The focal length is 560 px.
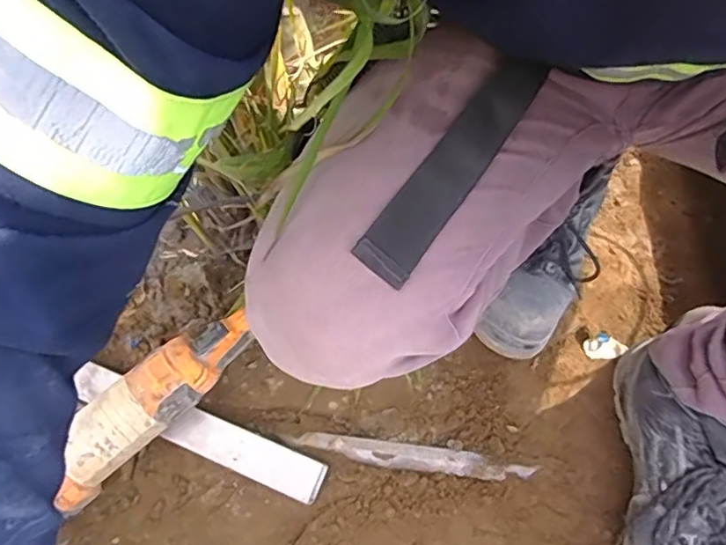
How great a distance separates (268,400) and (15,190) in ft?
1.523

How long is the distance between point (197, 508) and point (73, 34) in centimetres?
50.3

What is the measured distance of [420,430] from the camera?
0.591 m

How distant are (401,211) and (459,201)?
0.123 feet

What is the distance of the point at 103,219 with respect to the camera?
19.9cm

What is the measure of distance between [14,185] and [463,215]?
0.211m

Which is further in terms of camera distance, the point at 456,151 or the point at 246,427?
the point at 246,427

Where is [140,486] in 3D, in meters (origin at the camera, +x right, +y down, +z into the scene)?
(-0.224, 0.215, 0.581)

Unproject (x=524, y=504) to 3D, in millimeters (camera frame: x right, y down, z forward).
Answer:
(153, 219, 534)

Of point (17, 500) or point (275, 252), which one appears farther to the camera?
point (275, 252)

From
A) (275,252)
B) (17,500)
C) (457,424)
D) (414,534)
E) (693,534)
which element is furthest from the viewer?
(457,424)

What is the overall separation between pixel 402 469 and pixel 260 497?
0.461 ft

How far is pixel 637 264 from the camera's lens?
0.658 metres

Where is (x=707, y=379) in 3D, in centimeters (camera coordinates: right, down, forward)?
(24.5, 7.6, 39.6)

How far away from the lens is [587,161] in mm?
416

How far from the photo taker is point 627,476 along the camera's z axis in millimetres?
540

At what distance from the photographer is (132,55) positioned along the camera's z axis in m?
0.160

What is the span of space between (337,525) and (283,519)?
5.5cm

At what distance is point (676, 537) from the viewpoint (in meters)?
0.426

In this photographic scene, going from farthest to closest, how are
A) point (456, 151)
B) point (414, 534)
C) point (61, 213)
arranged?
point (414, 534) > point (456, 151) > point (61, 213)

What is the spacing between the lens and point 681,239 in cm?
68.3

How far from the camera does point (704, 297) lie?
0.616m
